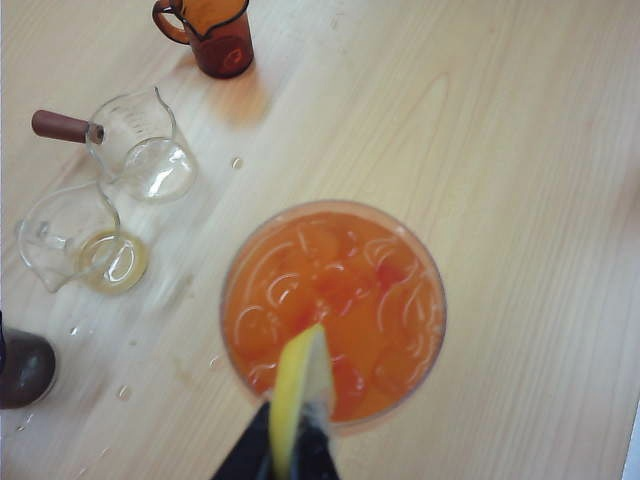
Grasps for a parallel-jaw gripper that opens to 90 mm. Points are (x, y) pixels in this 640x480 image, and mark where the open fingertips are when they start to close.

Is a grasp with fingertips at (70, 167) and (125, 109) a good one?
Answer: Yes

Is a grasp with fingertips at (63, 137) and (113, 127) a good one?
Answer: No

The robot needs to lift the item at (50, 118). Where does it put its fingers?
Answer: [[35, 139], [143, 141]]

